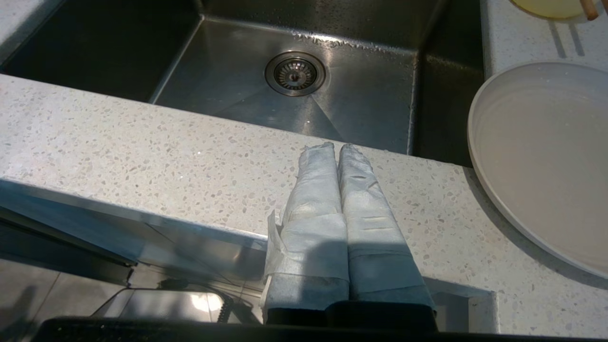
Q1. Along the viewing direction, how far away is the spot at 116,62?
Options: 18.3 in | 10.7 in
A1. 18.3 in

